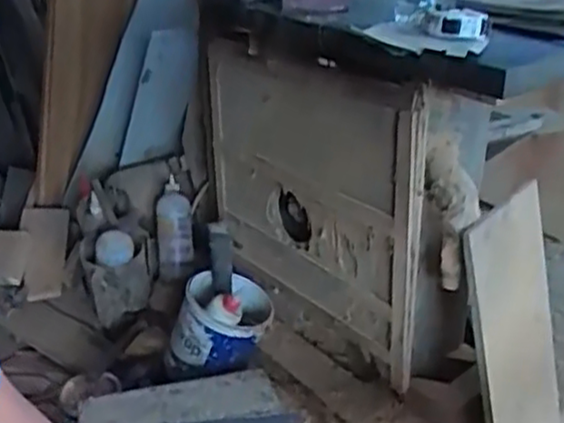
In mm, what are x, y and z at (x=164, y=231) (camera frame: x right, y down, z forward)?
(-316, 55, 1913)

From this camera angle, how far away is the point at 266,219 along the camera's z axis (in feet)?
5.576

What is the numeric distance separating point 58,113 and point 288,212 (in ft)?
3.711

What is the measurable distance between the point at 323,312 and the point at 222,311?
0.685 feet

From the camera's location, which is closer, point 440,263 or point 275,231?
point 440,263

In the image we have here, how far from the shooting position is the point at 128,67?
2177 mm

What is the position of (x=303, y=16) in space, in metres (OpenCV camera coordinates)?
(0.039, -0.344, 1.255)

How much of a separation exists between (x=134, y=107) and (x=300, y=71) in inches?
39.60

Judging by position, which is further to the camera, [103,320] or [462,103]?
[103,320]

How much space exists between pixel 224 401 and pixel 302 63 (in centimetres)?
65.1

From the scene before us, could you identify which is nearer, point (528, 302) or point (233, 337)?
point (528, 302)

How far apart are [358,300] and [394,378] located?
158 mm

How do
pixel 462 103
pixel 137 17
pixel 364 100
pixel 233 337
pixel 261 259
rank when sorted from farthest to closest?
1. pixel 137 17
2. pixel 261 259
3. pixel 233 337
4. pixel 364 100
5. pixel 462 103

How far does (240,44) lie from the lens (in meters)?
1.645

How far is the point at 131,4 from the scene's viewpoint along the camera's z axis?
2.122 metres

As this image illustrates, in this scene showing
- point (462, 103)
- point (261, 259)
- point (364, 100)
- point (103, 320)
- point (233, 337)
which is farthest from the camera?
point (103, 320)

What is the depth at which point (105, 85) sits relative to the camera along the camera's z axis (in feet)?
7.359

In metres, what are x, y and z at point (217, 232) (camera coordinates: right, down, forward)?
(-0.151, 0.050, 1.660)

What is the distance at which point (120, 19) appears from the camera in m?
2.166

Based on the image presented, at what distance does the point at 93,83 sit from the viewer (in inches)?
89.07

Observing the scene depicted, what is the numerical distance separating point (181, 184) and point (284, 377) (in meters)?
0.787

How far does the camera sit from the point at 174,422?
1.297 metres

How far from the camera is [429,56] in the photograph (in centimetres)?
84.8
